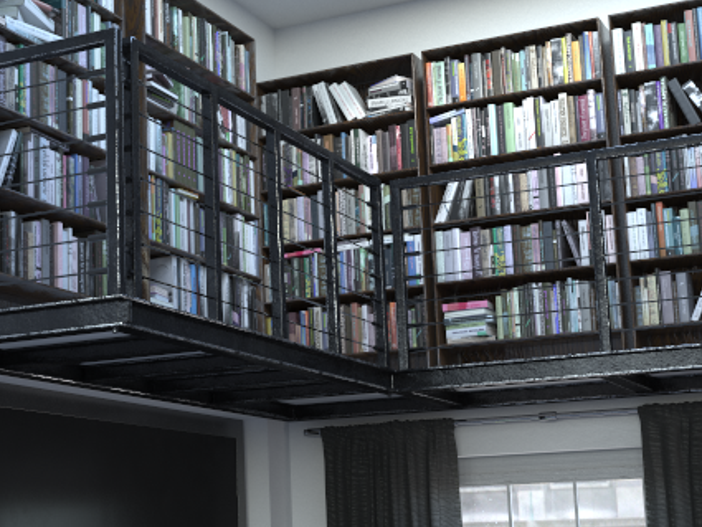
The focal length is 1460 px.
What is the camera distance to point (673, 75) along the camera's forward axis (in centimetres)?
682

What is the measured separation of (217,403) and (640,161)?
2182mm

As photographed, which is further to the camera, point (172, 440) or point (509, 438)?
point (509, 438)

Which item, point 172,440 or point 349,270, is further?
point 349,270

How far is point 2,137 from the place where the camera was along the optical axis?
5.02 m

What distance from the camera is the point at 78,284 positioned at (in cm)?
529

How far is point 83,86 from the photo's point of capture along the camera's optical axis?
544 cm

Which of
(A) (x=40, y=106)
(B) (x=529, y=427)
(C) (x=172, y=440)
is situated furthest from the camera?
(B) (x=529, y=427)

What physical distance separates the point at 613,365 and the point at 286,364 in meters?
1.45

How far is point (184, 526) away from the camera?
656 cm

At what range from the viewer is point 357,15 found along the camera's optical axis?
7678 mm

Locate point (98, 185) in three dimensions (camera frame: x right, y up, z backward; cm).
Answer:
(-97, 30, -555)

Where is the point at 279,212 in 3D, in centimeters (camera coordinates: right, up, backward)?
(-26, 19, -538)

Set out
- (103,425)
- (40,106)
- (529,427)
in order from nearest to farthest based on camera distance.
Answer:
(40,106), (103,425), (529,427)

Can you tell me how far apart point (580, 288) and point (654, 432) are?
28.1 inches

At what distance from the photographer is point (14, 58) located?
14.9ft

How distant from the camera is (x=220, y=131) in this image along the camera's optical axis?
6.55 m

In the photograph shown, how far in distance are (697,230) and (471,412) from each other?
1.37 m

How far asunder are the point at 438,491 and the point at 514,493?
0.39m

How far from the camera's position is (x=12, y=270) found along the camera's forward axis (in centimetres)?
489

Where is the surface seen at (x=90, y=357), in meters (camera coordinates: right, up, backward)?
(-0.89, -0.32, -4.96)

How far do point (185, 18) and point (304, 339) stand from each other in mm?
1754

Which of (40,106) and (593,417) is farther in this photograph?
(593,417)
